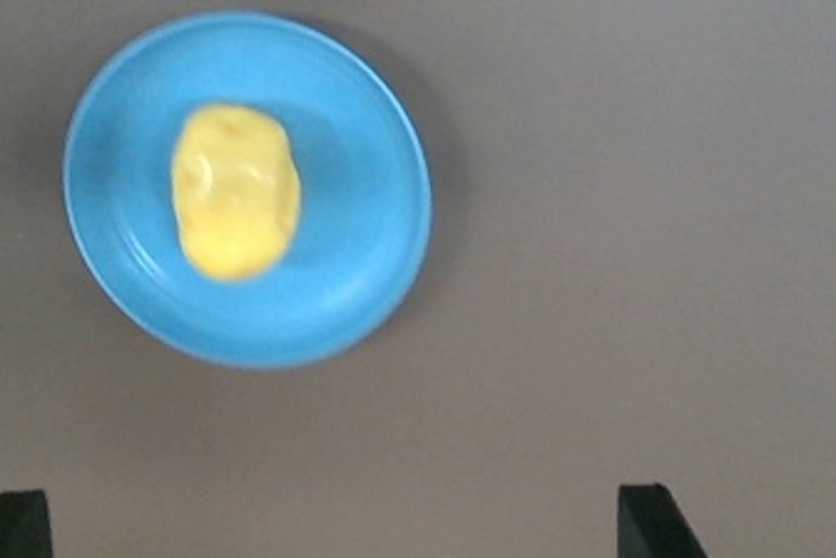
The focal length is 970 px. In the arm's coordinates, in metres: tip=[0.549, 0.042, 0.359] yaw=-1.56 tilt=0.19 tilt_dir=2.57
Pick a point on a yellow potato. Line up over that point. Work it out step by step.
Yellow potato: at (235, 180)
Going straight down, the gripper lands at: (442, 80)
Offset right in the image ~ -0.098 m
Offset up in the image ~ -0.038 m
Image right, in the arm's axes = (cos(yaw), sin(yaw)) = (cos(-1.56), sin(-1.56)) = (0.011, -1.000)
Image up, in the arm's axes = (-sin(yaw), cos(yaw)) = (1.000, 0.011)
Move = offset right * image right + offset up * image up = -0.098 * (0.011, -1.000) + (-0.038) * (1.000, 0.011) = (-0.039, 0.098) m
Target = tip + move = (0.549, 0.042) + (-0.039, 0.098) = (0.510, 0.140) m
Length of the move = sqrt((-0.039)**2 + 0.098**2) = 0.105 m
Lined up already (within 0.02 m)? 0.105 >= 0.02, so no
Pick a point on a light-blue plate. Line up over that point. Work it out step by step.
Light-blue plate: at (352, 262)
Going straight down, the gripper lands at: (442, 80)
Offset right in the image ~ -0.049 m
Offset up in the image ~ -0.100 m
Image right, in the arm's axes = (cos(yaw), sin(yaw)) = (cos(-1.56), sin(-1.56)) = (0.011, -1.000)
Image up, in the arm's axes = (-sin(yaw), cos(yaw)) = (1.000, 0.011)
Move = offset right * image right + offset up * image up = -0.049 * (0.011, -1.000) + (-0.100) * (1.000, 0.011) = (-0.101, 0.048) m
Target = tip + move = (0.549, 0.042) + (-0.101, 0.048) = (0.448, 0.090) m
Length of the move = sqrt((-0.101)**2 + 0.048**2) = 0.112 m
Lined up already (within 0.02 m)? 0.112 >= 0.02, so no
